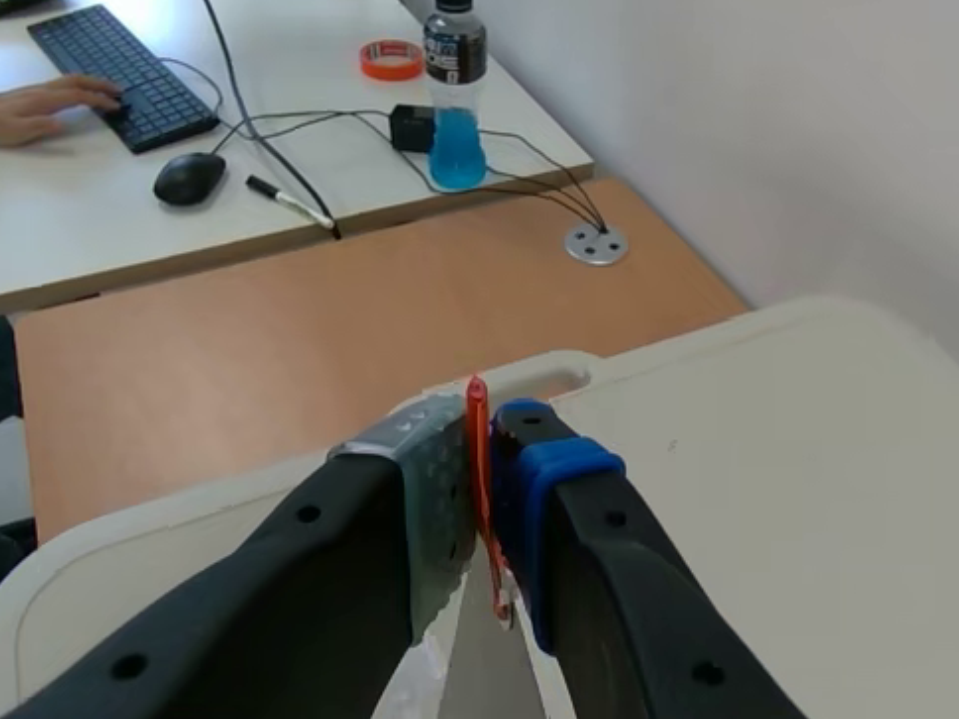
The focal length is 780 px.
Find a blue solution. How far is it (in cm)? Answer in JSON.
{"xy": [458, 161], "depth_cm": 93.4}
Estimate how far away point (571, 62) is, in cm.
102.4
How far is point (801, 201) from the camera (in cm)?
74.0
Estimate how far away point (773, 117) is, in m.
0.736
